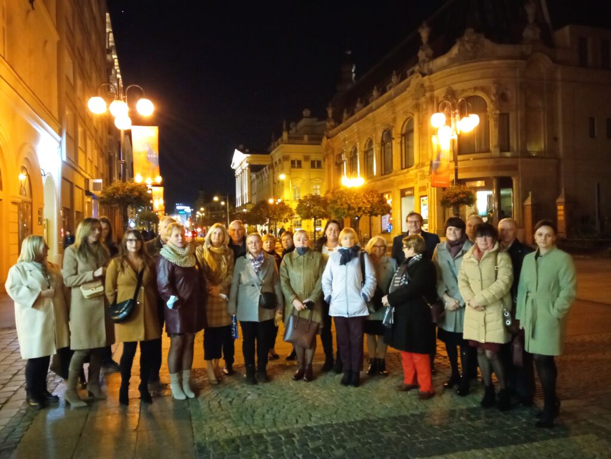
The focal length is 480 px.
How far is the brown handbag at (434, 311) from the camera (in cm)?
480.0
